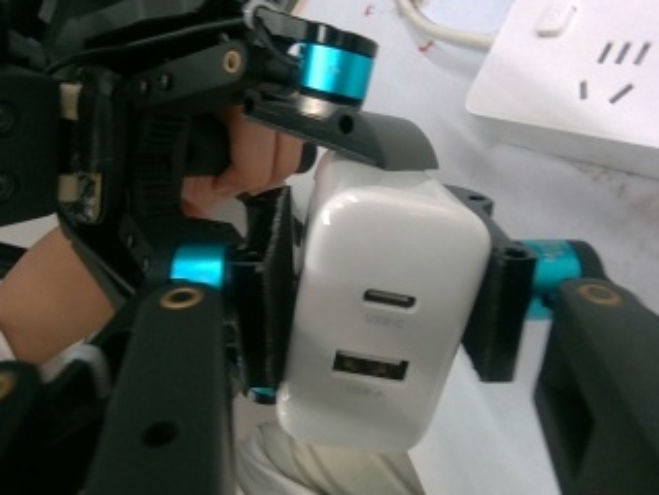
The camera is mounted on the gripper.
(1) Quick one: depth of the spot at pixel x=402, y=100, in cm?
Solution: Maybe 28.7 cm.
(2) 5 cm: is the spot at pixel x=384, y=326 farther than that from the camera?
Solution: Yep.
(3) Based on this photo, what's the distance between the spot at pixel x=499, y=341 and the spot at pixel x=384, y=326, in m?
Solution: They're about 0.024 m apart.
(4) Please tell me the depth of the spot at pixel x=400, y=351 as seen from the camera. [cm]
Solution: Roughly 7.4 cm.
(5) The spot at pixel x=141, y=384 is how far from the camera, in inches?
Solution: 2.2 in.
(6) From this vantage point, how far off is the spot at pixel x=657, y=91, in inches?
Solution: I'd estimate 5.5 in.
